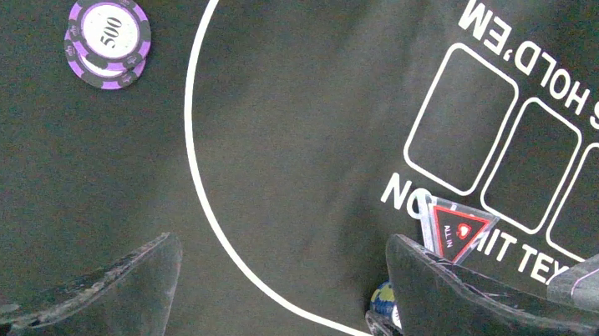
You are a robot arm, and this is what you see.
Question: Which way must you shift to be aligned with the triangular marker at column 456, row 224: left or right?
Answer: That's right.

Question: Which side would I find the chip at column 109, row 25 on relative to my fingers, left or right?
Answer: Left, no doubt.

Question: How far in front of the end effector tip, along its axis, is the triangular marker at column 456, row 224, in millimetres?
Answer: 70 mm ahead.

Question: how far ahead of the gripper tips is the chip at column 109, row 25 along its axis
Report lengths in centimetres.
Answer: 10.9 cm in the pointing direction.

